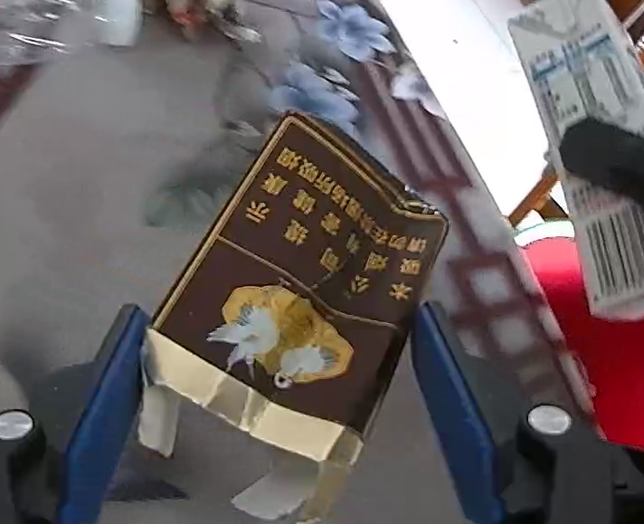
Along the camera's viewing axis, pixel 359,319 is 118 millimetres out.
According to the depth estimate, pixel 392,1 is 1798 millimetres from the camera.
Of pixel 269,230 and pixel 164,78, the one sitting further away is pixel 164,78.
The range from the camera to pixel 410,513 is 207 millimetres.
